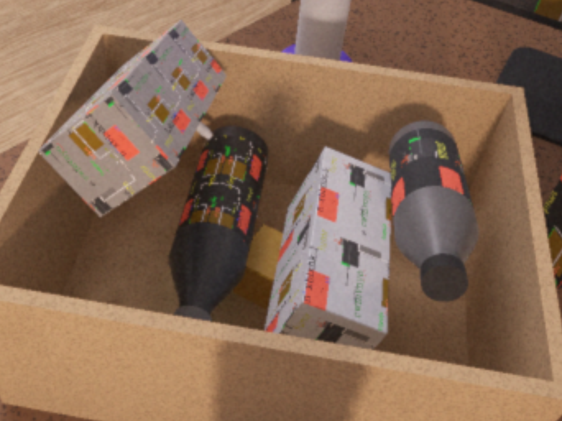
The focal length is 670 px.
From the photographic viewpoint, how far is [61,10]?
1.936 meters

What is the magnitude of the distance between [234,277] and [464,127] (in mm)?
267

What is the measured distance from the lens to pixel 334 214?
530 millimetres

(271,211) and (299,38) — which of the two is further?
(299,38)

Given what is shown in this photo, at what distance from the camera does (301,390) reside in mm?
461

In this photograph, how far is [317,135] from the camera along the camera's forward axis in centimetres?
67.5

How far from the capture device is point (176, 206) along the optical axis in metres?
0.704

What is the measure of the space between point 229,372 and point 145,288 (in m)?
0.207

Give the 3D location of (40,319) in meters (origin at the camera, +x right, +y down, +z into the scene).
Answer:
(-0.158, 0.071, 0.439)

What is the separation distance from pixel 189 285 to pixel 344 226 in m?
0.130

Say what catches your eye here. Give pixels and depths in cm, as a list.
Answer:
- box (336, 255): 50.2 cm
- bottle (217, 221): 55.8 cm

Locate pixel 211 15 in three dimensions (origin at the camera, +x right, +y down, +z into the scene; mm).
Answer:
(-210, -584, 1978)

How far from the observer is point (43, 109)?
1.664 metres

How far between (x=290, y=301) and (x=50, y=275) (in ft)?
0.750

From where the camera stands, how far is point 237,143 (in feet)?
2.044

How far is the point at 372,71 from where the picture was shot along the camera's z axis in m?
0.608
